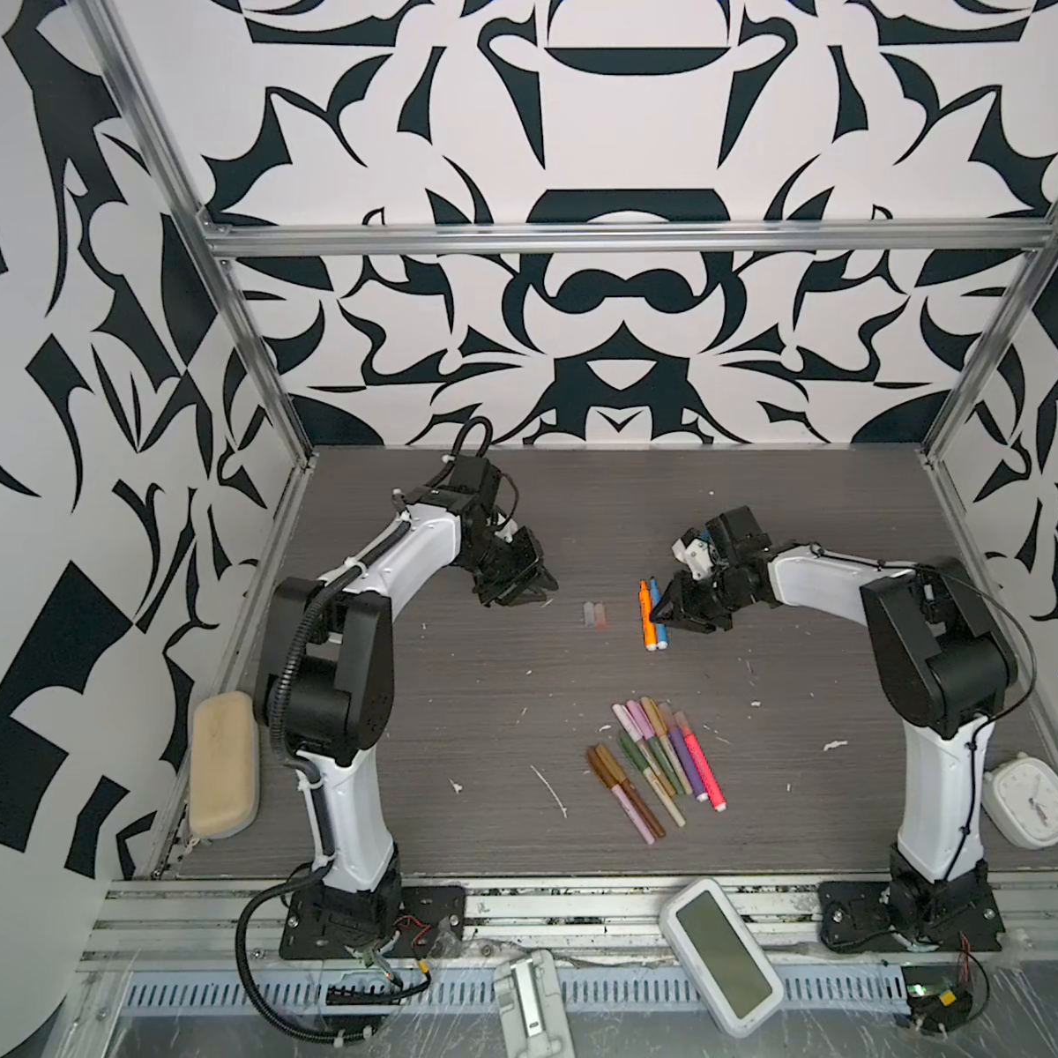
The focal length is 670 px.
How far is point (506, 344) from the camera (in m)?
1.114
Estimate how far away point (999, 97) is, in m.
0.831
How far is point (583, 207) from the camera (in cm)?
93.0
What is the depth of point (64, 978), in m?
0.720
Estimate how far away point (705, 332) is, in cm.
109.5
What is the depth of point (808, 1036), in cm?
68.8
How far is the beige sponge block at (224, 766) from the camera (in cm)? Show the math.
Physical size ≈ 18.2 cm
Edges: (224, 692), (224, 841)
Apparent size = 841 − 692 = 149 px
Depth = focal length × physical size ÷ apparent size = 670 × 18.2 ÷ 149 = 81.8 cm
